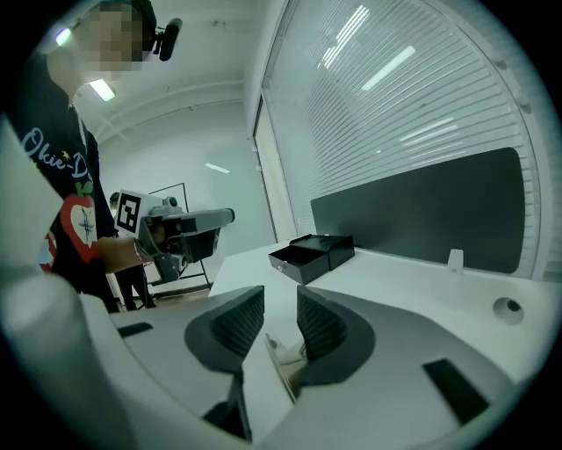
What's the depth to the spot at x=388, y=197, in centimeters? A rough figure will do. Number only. 32
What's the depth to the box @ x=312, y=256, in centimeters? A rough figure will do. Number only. 48
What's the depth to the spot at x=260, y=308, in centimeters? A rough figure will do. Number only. 10
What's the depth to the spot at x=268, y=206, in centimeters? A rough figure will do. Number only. 203
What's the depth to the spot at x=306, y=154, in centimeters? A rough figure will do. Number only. 73
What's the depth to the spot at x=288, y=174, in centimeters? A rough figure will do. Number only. 103
